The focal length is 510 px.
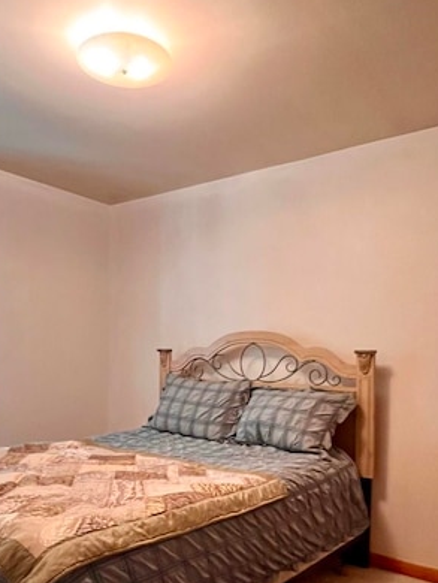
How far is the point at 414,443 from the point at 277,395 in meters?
0.84

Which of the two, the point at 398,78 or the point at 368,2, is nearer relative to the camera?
the point at 368,2

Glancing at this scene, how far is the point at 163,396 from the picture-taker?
3.59m

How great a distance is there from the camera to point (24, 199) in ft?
13.2

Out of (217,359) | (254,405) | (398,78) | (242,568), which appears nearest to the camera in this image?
(242,568)

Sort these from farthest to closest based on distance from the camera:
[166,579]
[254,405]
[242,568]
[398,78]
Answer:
[254,405] → [398,78] → [242,568] → [166,579]

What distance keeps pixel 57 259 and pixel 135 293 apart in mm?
695

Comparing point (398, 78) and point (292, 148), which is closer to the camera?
point (398, 78)

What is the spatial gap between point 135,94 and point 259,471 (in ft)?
6.49

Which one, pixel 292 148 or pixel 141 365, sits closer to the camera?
pixel 292 148

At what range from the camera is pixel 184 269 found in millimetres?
4125

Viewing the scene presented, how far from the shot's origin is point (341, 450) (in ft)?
9.77

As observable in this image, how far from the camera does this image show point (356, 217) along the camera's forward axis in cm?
335

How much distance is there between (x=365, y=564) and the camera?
289 centimetres

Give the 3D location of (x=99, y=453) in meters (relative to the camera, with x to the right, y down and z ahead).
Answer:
(-0.65, 0.89, 2.63)

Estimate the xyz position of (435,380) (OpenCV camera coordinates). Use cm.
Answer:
(122, 53, 291)

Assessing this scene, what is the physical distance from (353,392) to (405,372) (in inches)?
12.4

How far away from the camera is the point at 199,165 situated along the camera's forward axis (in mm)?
3762

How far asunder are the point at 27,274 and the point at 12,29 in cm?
208

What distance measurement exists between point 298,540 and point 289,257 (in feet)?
6.38

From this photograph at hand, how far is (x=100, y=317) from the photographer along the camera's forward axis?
454 centimetres

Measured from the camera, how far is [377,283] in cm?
320

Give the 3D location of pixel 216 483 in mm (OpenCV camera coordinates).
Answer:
(-15, 813, 2029)
